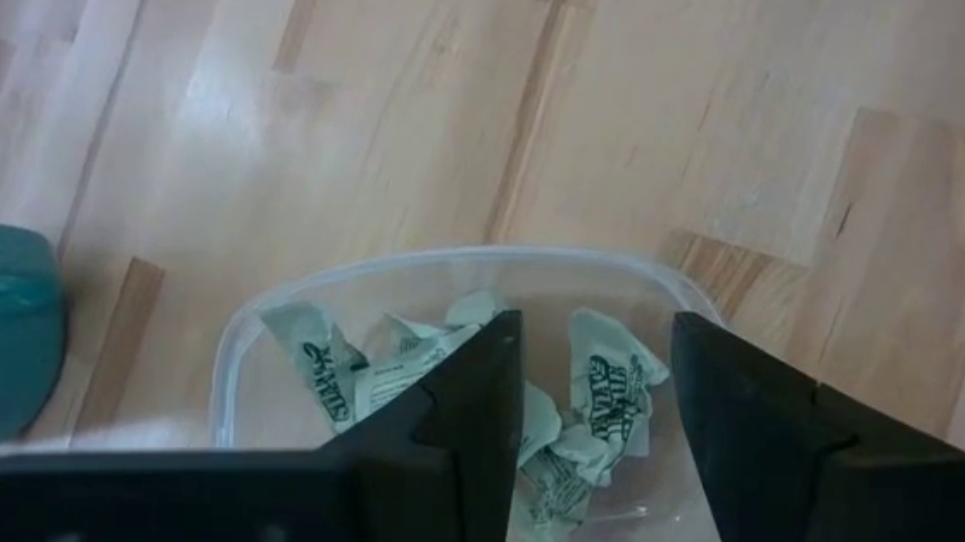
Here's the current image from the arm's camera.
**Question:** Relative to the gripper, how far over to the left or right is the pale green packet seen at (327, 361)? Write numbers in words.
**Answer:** left: seventy-eight millimetres

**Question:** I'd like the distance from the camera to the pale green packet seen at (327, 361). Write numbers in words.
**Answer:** one hundred seventy-one millimetres

